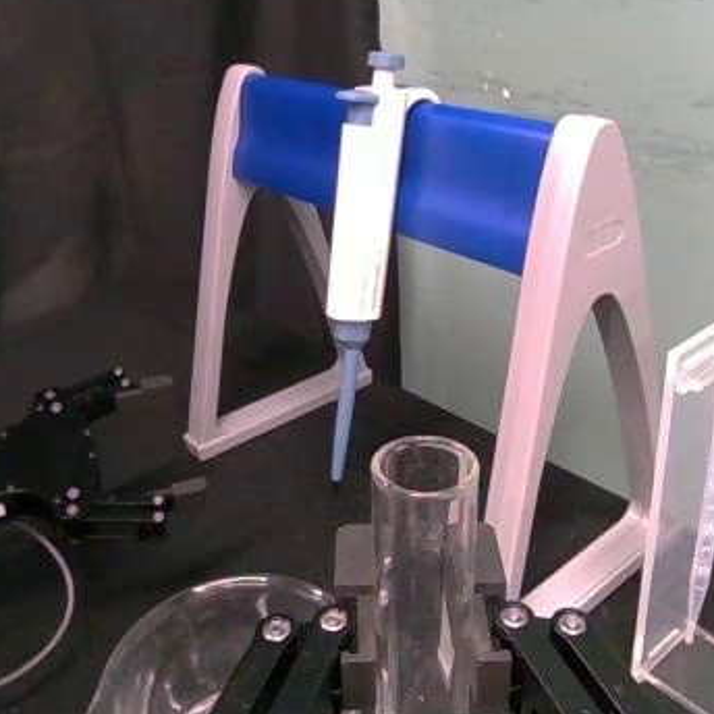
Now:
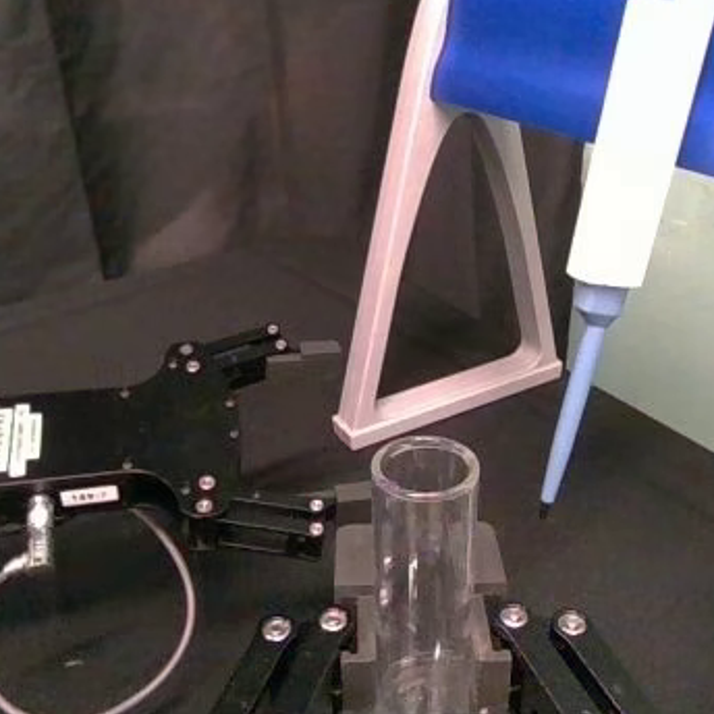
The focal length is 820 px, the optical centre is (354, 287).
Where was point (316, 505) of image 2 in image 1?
[158, 499]
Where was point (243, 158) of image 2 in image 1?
[94, 216]
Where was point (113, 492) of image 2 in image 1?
[1, 510]
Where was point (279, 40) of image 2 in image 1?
[117, 111]
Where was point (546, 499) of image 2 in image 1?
[335, 478]
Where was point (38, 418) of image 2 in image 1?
out of view
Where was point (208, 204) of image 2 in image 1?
[65, 259]
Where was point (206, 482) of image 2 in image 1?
[72, 493]
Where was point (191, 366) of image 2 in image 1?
[55, 407]
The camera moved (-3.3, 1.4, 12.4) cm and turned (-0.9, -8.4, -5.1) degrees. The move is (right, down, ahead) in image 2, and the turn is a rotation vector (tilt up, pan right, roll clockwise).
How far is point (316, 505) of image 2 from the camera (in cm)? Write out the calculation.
Match in image 1: (158, 499)
Lens distortion: small
Without the rotation = (158, 499) rotated by (0.9, 8.4, 5.1) degrees = (265, 468)
Disparity in x = 265 − 316 = -51 px
Pixels from centre = 265 − 354 = -89 px
Depth = (focal length × move right − pixels from centre × move ahead) / disparity = (820 × (-3.3) − (-89) × 12.4) / (-51) = (-2706 − (-1103.6)) / (-51) = -1602.4 / (-51) = 31.4 cm
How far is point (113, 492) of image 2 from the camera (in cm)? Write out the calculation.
Match in image 1: (1, 510)
Lens distortion: small
Without the rotation = (1, 510) rotated by (0.9, 8.4, 5.1) degrees = (120, 460)
Disparity in y = 460 − 492 = -32 px
Pixels from centre = 460 − 287 = 173 px
Depth = (focal length × move down − pixels from centre × move ahead) / disparity = (820 × 1.4 − 173 × 12.4) / (-32) = (1148 − 2145.2) / (-32) = -997.2 / (-32) = 31.2 cm
